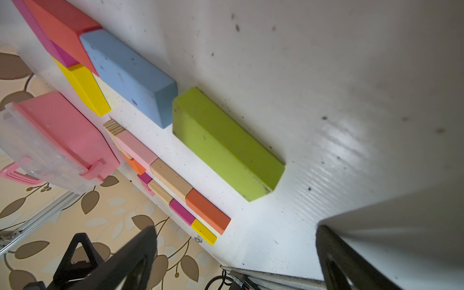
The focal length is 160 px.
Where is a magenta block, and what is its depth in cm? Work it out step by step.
Location: (176, 206)
Opposite edges: (170, 201), (192, 222)
Size in the image = sqrt((192 - 170)^2 + (222 - 201)^2) = 30 px
Actual size ≈ 5.9 cm
Depth = focal length * actual size / size in the image = 160 * 5.9 / 30 = 31.5 cm
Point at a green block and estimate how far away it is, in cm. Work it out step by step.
Location: (206, 130)
Opposite edges: (173, 101), (273, 189)
Size in the image = sqrt((273 - 173)^2 + (189 - 101)^2) = 133 px
Actual size ≈ 6.0 cm
Depth = focal length * actual size / size in the image = 160 * 6.0 / 133 = 7.2 cm
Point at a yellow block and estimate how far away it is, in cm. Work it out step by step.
Location: (200, 228)
Opposite edges: (193, 222), (214, 241)
Size in the image = sqrt((214 - 193)^2 + (241 - 222)^2) = 28 px
Actual size ≈ 5.5 cm
Depth = focal length * actual size / size in the image = 160 * 5.5 / 28 = 31.4 cm
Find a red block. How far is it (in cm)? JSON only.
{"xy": [61, 20], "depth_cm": 9.4}
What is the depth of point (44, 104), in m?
0.352
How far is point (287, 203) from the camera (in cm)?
9.9
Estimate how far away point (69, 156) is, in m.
0.346
